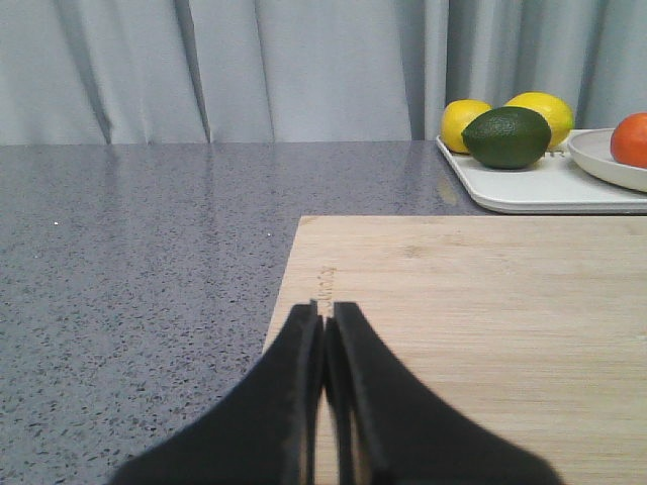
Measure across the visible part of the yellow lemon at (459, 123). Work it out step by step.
Real size ≈ 6.3 cm
Edge pixels: (448, 147), (472, 99)
Size in the image = sqrt((472 - 448)^2 + (147 - 99)^2) = 54 px
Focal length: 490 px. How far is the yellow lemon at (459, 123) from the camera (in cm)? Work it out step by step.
Depth = focal length * real size / size in the image = 490 * 6.3 / 54 = 57.2 cm
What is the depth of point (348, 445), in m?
0.09
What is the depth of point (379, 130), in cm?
67.9
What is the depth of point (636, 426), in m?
0.18
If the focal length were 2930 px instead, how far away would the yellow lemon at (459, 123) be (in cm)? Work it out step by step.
Depth = focal length * real size / size in the image = 2930 * 6.3 / 54 = 341.8 cm
